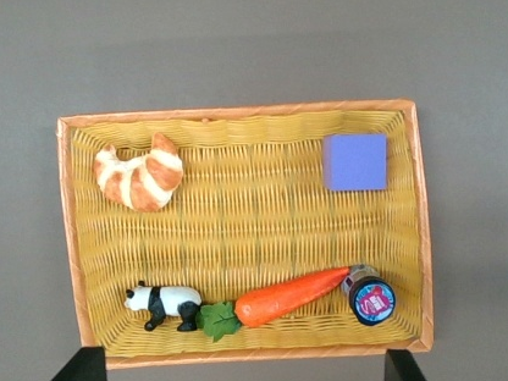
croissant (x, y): (139, 172)
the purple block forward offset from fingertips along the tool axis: 14 inches.
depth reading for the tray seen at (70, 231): 20 inches.
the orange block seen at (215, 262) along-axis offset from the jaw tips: Not in frame.
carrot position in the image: (291, 293)
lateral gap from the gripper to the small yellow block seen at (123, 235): No small yellow block visible.
